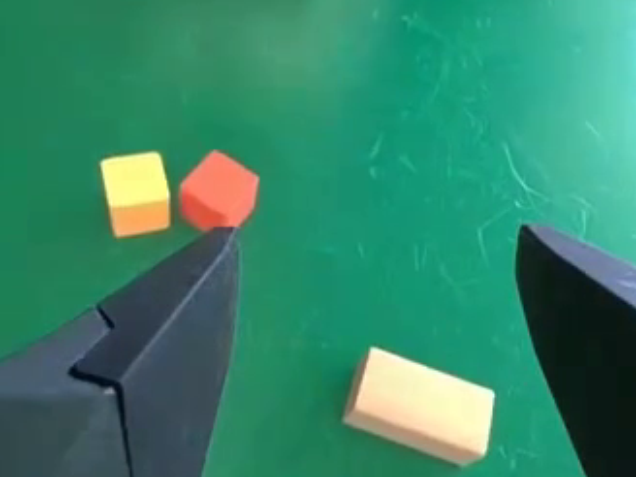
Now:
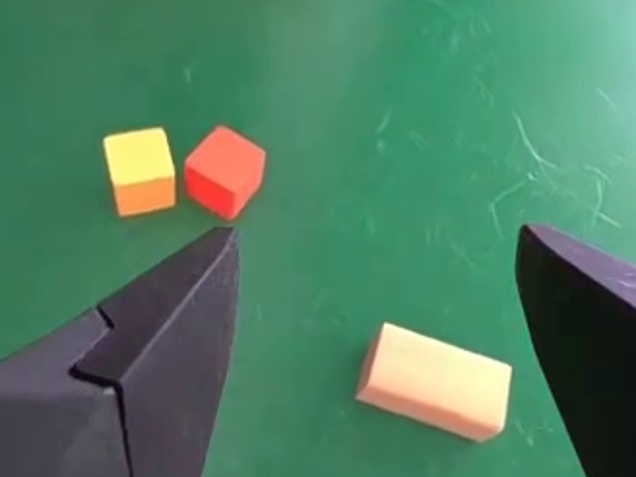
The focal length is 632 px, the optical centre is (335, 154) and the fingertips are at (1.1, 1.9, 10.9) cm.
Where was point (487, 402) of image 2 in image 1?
[471, 427]
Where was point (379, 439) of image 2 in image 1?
[365, 462]
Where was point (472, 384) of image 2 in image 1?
[456, 409]
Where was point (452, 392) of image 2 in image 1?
[437, 416]
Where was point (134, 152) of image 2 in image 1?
[130, 175]
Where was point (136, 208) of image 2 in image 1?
[131, 229]
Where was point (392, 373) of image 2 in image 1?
[378, 396]
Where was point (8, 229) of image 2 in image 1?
[4, 248]
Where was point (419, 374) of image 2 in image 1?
[405, 398]
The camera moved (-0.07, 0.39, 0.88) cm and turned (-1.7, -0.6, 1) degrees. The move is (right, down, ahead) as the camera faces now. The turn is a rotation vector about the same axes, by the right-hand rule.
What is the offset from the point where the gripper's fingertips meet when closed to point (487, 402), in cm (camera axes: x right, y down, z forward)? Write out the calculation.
Match in image 1: (471, 427)
Lens distortion: small
Corrected for the turn = (471, 427) rotated by (1.7, 0.6, -1) degrees = (481, 403)
Disparity in x = 481 - 487 = -6 px, too small to triangulate
Depth ~ 26.8 cm
Right of the camera = (x - centre x) * depth / focal length = (487 - 335) * 26.8 / 632 = 6.4 cm
Down from the camera = (y - centre y) * depth / focal length = (402 - 154) * 26.8 / 632 = 10.5 cm
Offset = (right, down, depth) - fingertips = (6.4, 10.5, 26.8) - (1.1, 1.9, 10.9) = (5.3, 8.6, 15.9) cm
If I closed now, would that point be between the fingertips? no
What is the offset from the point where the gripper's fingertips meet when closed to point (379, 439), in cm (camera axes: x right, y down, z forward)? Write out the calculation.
Match in image 1: (365, 462)
Lens distortion: small
Corrected for the turn = (365, 462) rotated by (1.7, 0.6, -1) degrees = (376, 439)
Disparity in x = 376 - 379 = -3 px, too small to triangulate
Depth ~ 28.0 cm
Right of the camera = (x - centre x) * depth / focal length = (379 - 335) * 28.0 / 632 = 1.9 cm
Down from the camera = (y - centre y) * depth / focal length = (439 - 154) * 28.0 / 632 = 12.6 cm
Offset = (right, down, depth) - fingertips = (1.9, 12.6, 28.0) - (1.1, 1.9, 10.9) = (0.8, 10.7, 17.1) cm
If I closed now, would that point be between the fingertips? no
